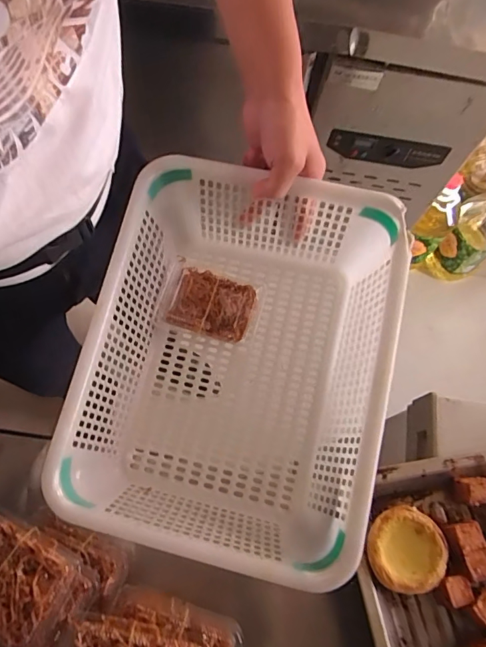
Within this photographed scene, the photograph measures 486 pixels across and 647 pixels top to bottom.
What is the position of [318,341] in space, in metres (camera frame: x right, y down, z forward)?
(0.087, 0.025, 0.537)

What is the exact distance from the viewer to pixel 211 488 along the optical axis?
483 mm

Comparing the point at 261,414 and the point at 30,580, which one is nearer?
the point at 30,580

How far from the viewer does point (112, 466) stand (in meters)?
0.47

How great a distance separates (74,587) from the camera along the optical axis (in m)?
0.37

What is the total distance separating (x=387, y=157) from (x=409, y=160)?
4.7cm

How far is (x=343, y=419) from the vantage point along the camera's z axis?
0.46 meters

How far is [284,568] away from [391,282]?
280mm

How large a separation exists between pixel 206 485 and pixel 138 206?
31.0 cm

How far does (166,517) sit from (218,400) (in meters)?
0.15

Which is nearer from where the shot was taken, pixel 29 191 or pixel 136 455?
pixel 29 191

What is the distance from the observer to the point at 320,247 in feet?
1.79

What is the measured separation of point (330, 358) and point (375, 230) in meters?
0.15

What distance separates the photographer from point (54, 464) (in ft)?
1.27

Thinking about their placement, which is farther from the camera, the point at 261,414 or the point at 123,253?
the point at 261,414

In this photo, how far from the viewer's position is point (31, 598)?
0.34 m

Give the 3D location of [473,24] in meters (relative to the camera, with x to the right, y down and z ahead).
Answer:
(0.440, -0.568, 0.964)

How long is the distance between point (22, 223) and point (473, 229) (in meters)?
1.47

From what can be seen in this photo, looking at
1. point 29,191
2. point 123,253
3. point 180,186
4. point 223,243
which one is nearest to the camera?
point 29,191

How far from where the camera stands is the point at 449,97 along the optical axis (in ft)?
2.93

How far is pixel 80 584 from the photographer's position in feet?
1.23

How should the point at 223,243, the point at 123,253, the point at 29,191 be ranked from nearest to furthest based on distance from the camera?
1. the point at 29,191
2. the point at 123,253
3. the point at 223,243

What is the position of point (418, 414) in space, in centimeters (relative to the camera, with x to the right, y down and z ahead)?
(19.3, 10.4, 50.7)
